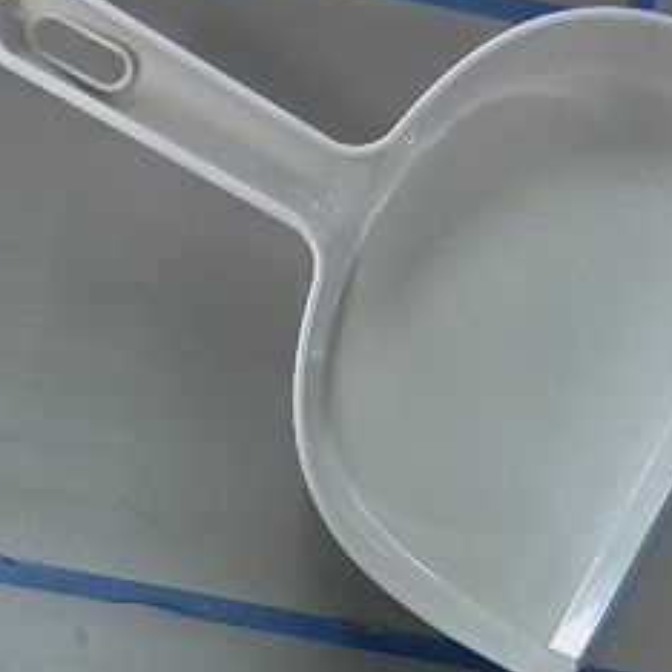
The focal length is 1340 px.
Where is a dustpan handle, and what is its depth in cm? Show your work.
Location: (53, 33)
Endpoints: (142, 141), (193, 55)
Size in the image = √((193 - 142)² + (141 - 55)²) = 100 px
Actual size ≈ 3.3 cm
Distance = focal length · actual size / size in the image = 1340 · 3.3 / 100 = 44.2 cm
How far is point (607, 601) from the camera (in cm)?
51.3
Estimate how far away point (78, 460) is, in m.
0.502
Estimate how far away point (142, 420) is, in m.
0.501
